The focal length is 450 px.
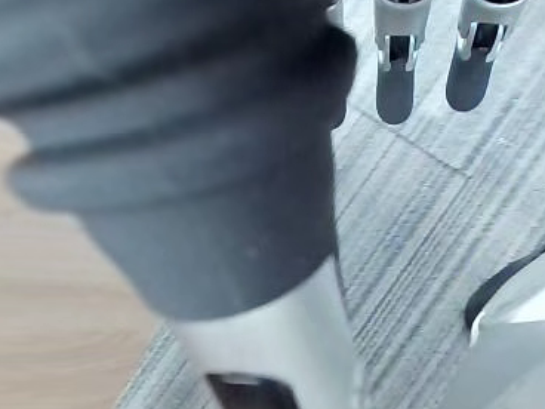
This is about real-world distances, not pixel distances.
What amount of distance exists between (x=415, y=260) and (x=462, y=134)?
0.182 metres

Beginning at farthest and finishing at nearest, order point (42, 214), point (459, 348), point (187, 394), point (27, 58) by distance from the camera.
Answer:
1. point (187, 394)
2. point (459, 348)
3. point (42, 214)
4. point (27, 58)

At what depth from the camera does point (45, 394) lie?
1.738ft

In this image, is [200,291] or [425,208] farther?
[425,208]

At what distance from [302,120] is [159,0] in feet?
0.064

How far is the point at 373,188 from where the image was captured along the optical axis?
61.3 centimetres

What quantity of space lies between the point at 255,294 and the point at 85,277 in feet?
1.579

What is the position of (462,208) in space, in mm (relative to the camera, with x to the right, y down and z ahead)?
(247, 4, 559)

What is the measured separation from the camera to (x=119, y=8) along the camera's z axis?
4.5 centimetres

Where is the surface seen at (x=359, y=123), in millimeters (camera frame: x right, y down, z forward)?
(124, -117, 643)

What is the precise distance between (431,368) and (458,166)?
26.3 centimetres

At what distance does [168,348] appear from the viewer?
681mm

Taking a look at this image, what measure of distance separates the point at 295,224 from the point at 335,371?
3.3cm

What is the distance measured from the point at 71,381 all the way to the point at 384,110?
0.522 meters

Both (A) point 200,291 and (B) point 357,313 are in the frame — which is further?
(B) point 357,313

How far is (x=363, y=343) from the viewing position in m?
0.573

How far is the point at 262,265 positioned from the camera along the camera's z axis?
6.7cm

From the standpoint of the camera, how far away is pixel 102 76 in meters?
0.049

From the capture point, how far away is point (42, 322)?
48.4 cm

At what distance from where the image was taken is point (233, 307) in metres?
0.069

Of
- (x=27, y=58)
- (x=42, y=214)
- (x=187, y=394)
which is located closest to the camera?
(x=27, y=58)

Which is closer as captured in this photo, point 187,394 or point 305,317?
point 305,317

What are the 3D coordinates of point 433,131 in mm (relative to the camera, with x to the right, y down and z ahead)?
(219, -101, 597)
